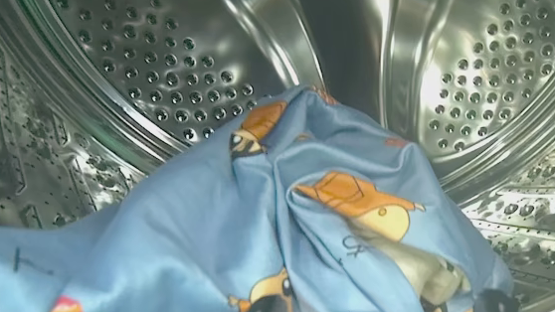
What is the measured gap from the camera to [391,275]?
0.16 m

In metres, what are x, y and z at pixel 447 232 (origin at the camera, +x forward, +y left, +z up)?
(0.164, -0.060, -0.027)

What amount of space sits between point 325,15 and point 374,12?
0.04 metres

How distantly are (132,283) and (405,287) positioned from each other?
8.6 cm

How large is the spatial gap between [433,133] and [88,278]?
315 mm

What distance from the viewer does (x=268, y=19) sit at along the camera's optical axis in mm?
382

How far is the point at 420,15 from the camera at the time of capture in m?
0.37

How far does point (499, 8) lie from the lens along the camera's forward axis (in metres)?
0.36

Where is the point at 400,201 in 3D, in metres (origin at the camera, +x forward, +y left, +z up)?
(0.169, -0.044, -0.016)

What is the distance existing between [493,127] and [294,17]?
0.18 metres

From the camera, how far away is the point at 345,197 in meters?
0.17

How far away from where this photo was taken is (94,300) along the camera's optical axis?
0.13 meters

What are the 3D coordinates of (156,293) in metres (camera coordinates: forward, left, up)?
(0.143, 0.033, -0.039)

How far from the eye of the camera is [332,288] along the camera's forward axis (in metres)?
0.16

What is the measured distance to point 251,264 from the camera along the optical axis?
0.16 metres

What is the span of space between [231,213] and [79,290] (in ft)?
0.18

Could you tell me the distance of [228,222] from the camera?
0.17 m
